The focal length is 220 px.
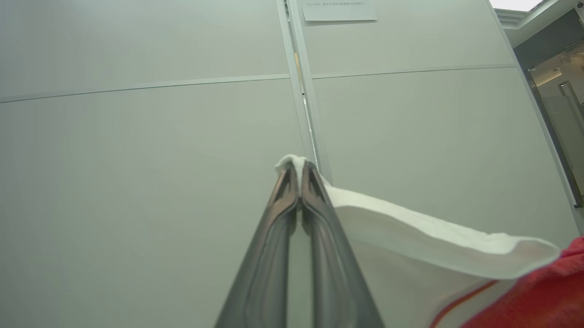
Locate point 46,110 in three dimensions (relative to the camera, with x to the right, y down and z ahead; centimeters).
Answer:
(-60.7, -11.5, 52.0)

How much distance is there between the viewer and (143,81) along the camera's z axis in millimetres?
581

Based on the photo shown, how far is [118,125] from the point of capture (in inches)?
21.72

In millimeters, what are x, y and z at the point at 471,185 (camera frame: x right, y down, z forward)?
(515, 83, 629)

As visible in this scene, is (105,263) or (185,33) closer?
(105,263)

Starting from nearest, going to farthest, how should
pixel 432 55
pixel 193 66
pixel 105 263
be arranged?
1. pixel 105 263
2. pixel 193 66
3. pixel 432 55

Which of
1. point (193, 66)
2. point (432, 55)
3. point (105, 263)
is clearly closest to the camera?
point (105, 263)

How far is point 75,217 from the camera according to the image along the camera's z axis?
1.563 feet

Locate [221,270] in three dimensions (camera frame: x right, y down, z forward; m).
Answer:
(-0.160, 0.258, 0.499)

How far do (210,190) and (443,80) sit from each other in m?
0.77

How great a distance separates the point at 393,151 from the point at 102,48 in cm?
84.4

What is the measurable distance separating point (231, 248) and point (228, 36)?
1.909ft

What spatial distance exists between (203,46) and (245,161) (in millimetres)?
356

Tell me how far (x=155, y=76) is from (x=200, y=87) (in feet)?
0.40

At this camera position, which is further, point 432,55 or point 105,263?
point 432,55

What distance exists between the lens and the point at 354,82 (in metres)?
0.65

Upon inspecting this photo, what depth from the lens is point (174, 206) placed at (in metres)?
0.53

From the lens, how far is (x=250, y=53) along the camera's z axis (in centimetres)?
63.7

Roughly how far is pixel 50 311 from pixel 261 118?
62.0 cm

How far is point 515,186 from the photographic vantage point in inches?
25.46

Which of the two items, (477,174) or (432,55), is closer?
(477,174)

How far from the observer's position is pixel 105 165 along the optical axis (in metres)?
0.52

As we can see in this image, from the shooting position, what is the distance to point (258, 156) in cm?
57.2
